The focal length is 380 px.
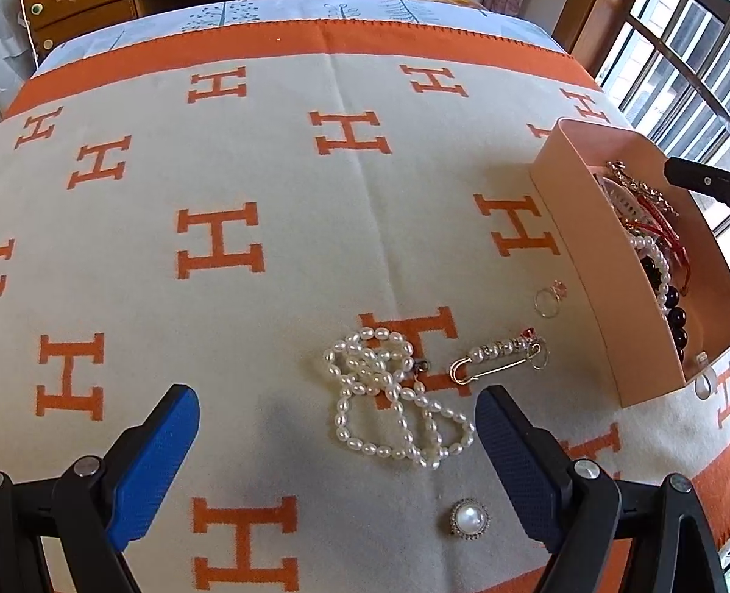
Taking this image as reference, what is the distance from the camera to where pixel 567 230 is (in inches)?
8.30

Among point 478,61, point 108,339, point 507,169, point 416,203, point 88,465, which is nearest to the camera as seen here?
point 88,465

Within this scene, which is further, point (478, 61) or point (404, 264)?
point (478, 61)

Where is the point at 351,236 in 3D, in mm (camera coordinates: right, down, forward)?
(-7, -31, 195)

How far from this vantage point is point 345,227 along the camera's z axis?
0.643 feet

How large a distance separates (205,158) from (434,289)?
0.158m

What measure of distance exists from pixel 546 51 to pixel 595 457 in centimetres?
43.5

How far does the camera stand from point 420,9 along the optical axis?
34.7 cm

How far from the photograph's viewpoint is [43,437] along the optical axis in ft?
0.412

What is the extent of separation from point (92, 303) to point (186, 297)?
0.056 m

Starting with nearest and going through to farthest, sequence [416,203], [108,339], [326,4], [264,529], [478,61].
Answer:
1. [264,529]
2. [108,339]
3. [416,203]
4. [478,61]
5. [326,4]

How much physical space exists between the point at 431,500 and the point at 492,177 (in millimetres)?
194

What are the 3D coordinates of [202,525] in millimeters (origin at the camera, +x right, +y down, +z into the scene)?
(-67, 99, 127)

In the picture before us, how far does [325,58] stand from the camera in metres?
0.267

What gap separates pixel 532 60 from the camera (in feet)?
1.069

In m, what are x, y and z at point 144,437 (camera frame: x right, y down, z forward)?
(-0.055, 0.036, 0.078)

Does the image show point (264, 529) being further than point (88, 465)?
Yes

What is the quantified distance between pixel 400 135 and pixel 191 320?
174mm

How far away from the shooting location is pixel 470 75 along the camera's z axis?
11.19 inches

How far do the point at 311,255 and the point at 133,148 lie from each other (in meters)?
0.152

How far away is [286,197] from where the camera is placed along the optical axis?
7.89 inches

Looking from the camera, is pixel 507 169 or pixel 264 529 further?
pixel 507 169

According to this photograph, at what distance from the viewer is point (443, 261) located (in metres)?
0.195
